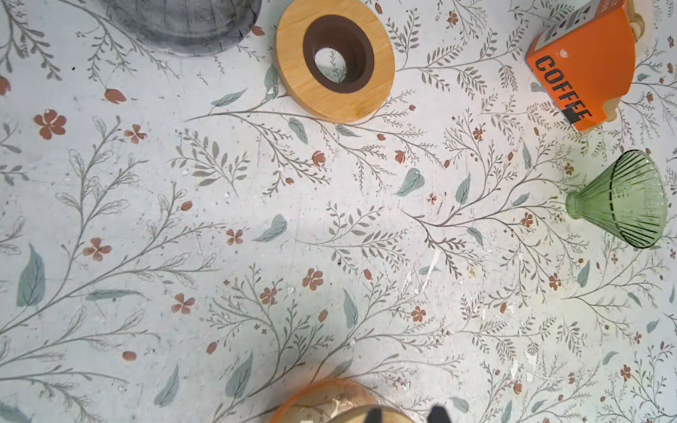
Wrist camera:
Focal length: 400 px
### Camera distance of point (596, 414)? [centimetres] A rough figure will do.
44 centimetres

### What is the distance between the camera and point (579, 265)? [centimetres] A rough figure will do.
44 centimetres

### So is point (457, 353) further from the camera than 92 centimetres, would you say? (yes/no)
no

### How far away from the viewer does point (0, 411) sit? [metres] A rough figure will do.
0.28 metres

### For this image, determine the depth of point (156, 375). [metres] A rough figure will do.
0.30 metres

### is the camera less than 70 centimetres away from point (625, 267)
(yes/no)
yes

